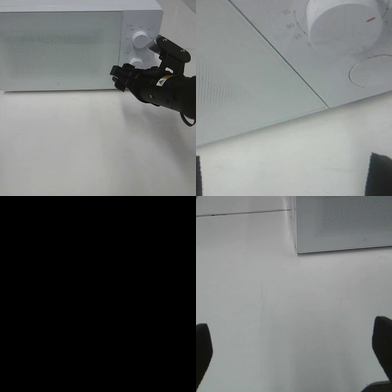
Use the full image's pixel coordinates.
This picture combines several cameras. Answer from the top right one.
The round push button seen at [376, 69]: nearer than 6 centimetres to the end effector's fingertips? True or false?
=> False.
